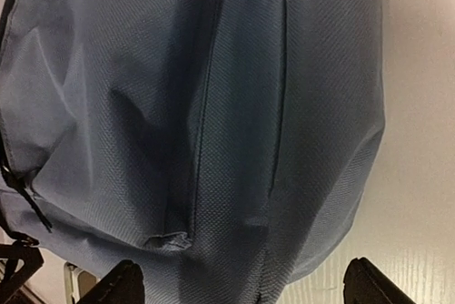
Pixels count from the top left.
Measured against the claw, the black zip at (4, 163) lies left.
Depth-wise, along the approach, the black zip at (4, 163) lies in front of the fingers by 6 centimeters.
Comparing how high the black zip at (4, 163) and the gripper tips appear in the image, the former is higher.
